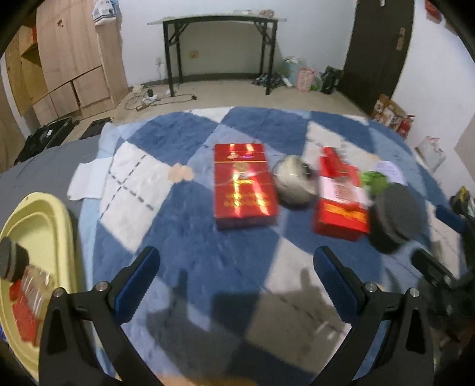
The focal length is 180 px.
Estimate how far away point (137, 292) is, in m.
0.071
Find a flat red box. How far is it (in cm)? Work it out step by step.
Position in the image: (243, 186)
Edge pixels: (213, 186), (274, 184)
Apparent span = √((274 - 213)² + (186 - 184)²) = 61 px
Physical span ≈ 5.6 cm
Depth = focal length · physical span / apparent span = 180 · 5.6 / 61 = 16.5 cm
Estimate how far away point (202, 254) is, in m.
0.157
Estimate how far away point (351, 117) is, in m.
0.295
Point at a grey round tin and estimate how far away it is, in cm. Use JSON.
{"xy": [294, 181], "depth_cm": 15.9}
